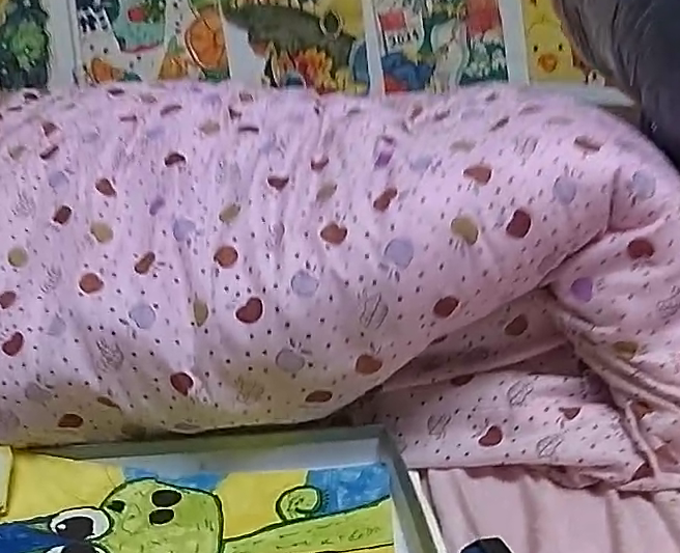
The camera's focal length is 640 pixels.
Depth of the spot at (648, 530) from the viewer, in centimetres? 38.7
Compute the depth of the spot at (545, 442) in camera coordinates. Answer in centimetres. 45.9
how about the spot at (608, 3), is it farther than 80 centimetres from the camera no
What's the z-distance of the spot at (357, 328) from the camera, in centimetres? 43.5
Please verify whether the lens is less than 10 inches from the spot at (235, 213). no
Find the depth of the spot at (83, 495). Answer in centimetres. 46.2
